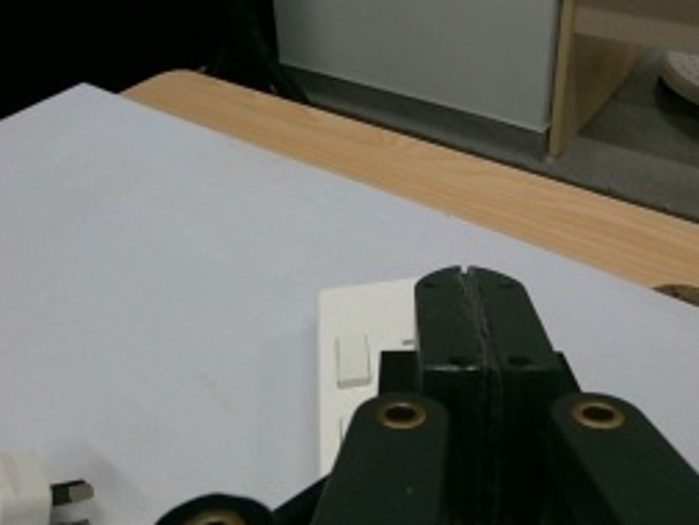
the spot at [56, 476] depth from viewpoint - 26.9 cm.
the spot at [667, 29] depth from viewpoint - 117.7 cm.
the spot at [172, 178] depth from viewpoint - 44.4 cm.
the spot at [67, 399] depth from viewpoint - 30.2 cm.
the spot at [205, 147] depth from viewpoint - 47.2 cm.
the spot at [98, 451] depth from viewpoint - 27.6 cm.
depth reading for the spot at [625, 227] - 37.5 cm.
